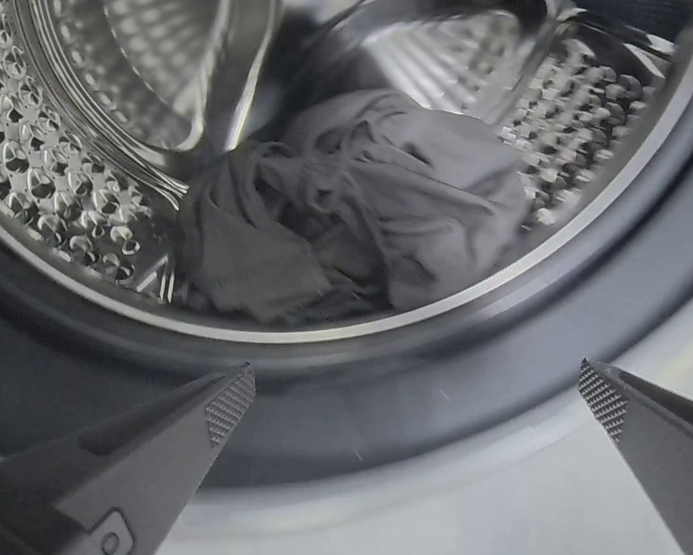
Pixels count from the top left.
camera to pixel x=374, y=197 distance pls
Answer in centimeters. 19.8 cm
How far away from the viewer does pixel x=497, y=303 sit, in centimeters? 18.0 cm
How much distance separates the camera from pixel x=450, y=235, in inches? 7.6 in
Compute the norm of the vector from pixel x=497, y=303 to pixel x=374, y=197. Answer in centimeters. 9.1 cm
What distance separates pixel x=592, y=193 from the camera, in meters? 0.158 m
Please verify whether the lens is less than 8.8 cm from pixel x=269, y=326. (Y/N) N
